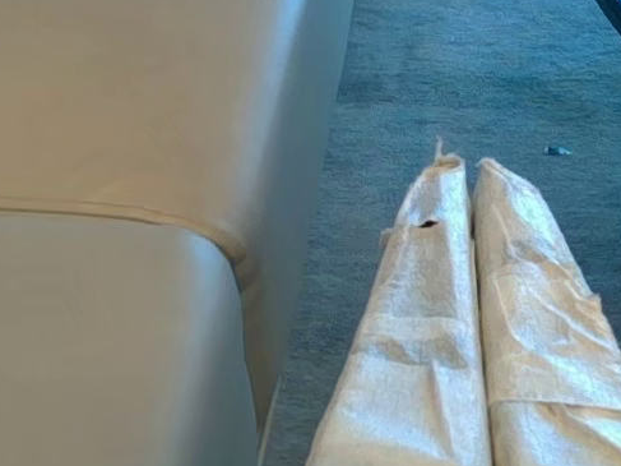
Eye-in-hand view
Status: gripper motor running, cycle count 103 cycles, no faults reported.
Query: please estimate depth for the surface at (436,93)
Use inches. Just the number.
Result: 50.6
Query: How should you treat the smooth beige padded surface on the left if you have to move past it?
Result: I should move past it slowly and avoid scraping it, so its smooth covering isn't scratched or torn.
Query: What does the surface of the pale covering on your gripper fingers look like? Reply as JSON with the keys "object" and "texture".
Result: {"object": "gripper finger covering", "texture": "wrinkled and frayed"}
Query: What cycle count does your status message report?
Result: The status message reports a count of 103 cycles.
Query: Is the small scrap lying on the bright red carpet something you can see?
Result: There is a small scrap on the carpet, but the carpet is blue, not bright red.
